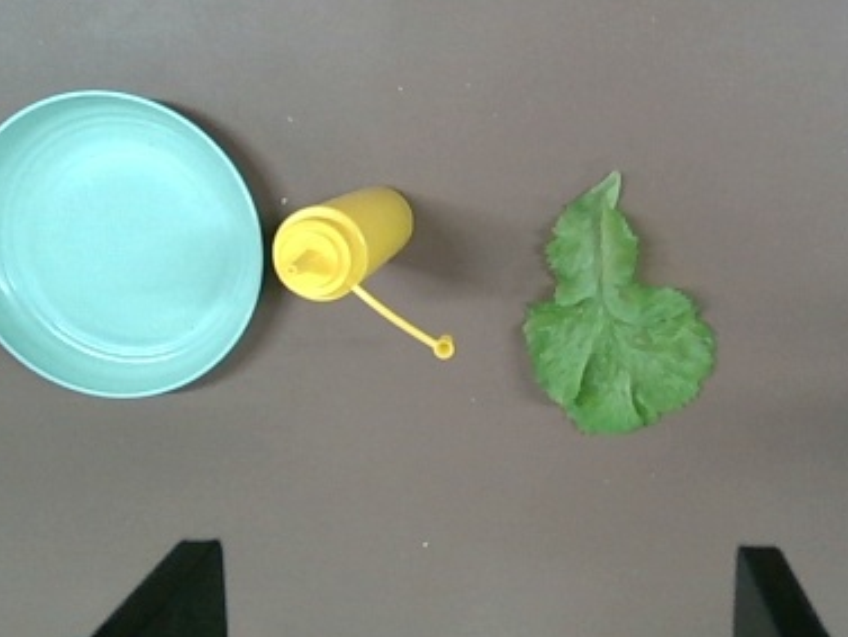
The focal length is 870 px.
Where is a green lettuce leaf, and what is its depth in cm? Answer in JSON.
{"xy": [621, 347], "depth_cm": 56.6}
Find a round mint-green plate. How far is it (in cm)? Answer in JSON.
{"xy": [106, 221], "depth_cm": 56.5}
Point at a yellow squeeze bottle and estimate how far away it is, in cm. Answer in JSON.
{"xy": [331, 244], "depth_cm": 41.8}
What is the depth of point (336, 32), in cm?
54.7
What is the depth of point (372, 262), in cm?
44.9
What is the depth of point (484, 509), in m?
0.599
